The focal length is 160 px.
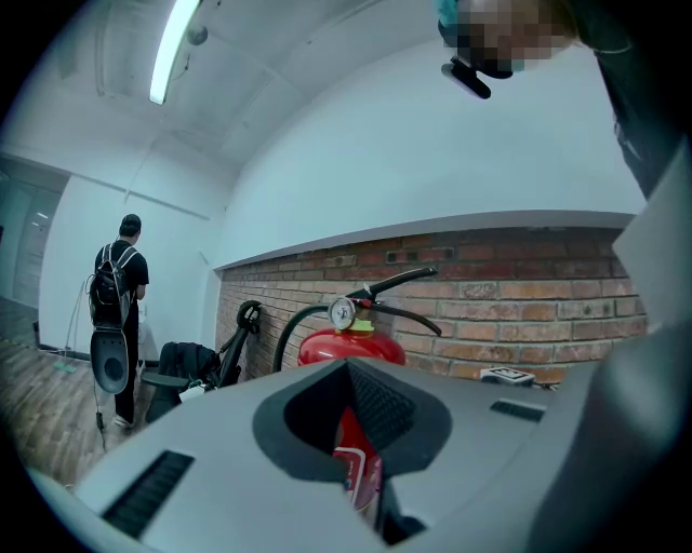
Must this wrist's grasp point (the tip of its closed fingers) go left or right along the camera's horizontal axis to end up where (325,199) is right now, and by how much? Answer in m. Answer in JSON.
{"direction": "left", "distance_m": 0.083}

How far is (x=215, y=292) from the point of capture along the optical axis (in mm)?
1906

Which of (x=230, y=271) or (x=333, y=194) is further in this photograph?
(x=230, y=271)

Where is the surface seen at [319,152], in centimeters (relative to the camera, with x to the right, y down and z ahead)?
(-13.5, -69.1, 77.5)

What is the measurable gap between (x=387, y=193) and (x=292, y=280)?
67.9 cm

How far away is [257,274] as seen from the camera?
1.216 metres

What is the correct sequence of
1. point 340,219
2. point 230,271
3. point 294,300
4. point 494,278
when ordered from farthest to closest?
point 230,271 > point 294,300 > point 340,219 > point 494,278

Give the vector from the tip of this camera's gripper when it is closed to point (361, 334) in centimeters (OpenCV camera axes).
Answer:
(1.2, 1.2, 6.9)

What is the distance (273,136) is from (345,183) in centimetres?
196.5

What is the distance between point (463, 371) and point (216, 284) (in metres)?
2.618

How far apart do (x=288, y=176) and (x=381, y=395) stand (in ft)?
3.885

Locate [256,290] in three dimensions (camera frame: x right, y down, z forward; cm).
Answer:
(-67.4, 10.1, 117.9)

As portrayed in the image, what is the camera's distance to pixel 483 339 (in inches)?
14.10

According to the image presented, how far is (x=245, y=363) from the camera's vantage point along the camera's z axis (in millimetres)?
1115

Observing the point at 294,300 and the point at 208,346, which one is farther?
the point at 208,346

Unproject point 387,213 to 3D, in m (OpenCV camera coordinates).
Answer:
(0.130, -0.190, 0.460)

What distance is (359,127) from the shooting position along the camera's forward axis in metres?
0.625

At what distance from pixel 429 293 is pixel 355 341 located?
1.338 ft

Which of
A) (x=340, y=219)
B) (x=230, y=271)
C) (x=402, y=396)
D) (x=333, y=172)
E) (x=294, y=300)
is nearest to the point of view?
(x=402, y=396)

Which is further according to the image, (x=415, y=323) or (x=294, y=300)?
(x=294, y=300)

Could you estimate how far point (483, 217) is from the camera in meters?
0.320

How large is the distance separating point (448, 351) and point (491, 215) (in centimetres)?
38.8

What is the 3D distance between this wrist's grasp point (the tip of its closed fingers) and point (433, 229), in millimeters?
458

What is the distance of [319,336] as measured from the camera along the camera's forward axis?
7.54 inches

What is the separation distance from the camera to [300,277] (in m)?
0.877

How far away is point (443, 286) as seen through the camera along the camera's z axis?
0.458 meters

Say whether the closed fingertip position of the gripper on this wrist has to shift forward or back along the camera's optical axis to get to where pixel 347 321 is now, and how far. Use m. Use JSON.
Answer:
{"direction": "forward", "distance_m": 0.065}
